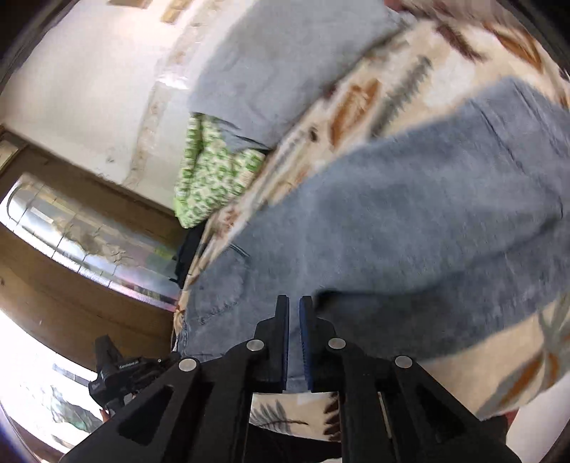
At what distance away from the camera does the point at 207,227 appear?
2.476ft

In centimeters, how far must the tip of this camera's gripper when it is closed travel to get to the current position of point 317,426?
14.8

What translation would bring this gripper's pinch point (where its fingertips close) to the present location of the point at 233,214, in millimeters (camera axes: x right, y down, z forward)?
(-156, -118, 475)

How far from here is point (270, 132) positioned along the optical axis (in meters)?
0.52

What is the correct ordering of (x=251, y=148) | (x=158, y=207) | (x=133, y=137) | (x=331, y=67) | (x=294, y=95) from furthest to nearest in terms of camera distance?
(x=158, y=207) > (x=133, y=137) > (x=251, y=148) > (x=294, y=95) > (x=331, y=67)

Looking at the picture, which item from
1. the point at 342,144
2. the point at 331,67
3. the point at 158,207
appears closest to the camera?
the point at 342,144

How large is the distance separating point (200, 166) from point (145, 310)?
2.230 ft

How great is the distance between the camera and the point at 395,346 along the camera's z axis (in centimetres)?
12.6

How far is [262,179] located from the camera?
1.804 feet

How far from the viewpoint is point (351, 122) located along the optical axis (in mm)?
312

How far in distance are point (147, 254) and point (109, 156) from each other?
0.65 metres

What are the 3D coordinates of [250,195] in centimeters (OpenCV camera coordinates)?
(-10.2, -12.8, 57.0)

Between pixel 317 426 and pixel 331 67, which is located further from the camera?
pixel 331 67

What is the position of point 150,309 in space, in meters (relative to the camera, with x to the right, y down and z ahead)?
(-0.633, 0.304, 0.832)

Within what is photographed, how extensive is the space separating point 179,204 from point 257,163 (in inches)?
16.44

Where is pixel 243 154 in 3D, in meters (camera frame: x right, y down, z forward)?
(-0.126, -0.246, 0.566)

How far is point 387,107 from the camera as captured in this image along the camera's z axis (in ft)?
0.82

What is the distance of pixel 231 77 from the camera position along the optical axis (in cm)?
44.8

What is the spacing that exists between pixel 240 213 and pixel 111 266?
77.3cm

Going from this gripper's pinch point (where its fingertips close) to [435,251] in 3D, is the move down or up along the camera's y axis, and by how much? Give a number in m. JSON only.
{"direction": "up", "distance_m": 0.031}

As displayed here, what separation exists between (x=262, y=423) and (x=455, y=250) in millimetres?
295

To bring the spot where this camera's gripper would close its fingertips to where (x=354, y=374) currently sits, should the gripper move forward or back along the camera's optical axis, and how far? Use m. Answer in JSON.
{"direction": "back", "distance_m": 0.071}

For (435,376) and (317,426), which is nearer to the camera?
(435,376)

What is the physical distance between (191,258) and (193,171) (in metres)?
0.32

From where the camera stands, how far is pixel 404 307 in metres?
0.14

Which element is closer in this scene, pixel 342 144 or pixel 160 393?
pixel 160 393

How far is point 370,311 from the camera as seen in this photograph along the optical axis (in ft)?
0.50
